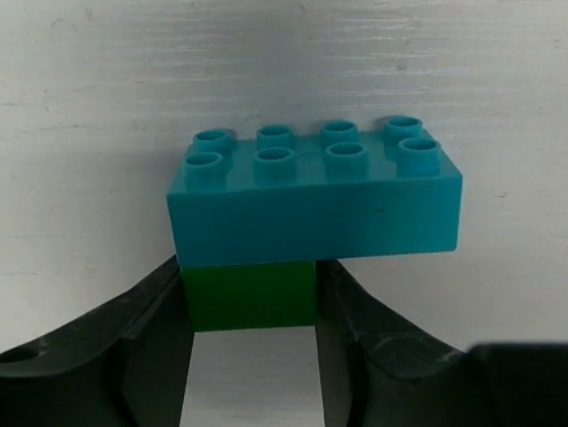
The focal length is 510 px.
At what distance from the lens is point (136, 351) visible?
0.275ft

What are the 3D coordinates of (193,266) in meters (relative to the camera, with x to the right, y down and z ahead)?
(-0.021, 0.012, 0.117)

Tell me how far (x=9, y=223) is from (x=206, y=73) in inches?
2.96

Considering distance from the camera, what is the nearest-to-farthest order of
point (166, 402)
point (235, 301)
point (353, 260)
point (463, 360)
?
point (463, 360) → point (166, 402) → point (235, 301) → point (353, 260)

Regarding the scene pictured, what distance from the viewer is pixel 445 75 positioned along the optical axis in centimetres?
12.9

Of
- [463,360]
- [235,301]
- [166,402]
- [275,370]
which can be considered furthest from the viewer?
[275,370]

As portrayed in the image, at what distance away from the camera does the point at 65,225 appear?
0.486 ft

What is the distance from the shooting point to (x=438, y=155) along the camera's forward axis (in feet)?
0.37

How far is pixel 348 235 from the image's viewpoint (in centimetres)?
11.3

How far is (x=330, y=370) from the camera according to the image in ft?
0.34

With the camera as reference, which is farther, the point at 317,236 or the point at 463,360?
the point at 317,236

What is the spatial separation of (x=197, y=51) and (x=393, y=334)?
8.3 centimetres

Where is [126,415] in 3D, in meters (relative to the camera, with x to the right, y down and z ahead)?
(-0.025, 0.032, 0.079)

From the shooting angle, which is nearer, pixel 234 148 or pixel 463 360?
pixel 463 360

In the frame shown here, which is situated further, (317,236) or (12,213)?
(12,213)

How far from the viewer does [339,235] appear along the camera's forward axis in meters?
0.11

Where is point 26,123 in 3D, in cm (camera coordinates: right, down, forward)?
(-6.9, -2.4, 13.4)

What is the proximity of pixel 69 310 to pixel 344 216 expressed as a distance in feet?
0.34

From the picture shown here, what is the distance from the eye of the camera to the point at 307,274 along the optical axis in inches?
4.96

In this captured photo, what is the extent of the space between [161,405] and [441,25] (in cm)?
10.7

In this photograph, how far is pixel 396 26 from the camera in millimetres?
124

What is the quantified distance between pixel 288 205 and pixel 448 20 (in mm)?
61

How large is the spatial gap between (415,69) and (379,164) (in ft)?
0.10
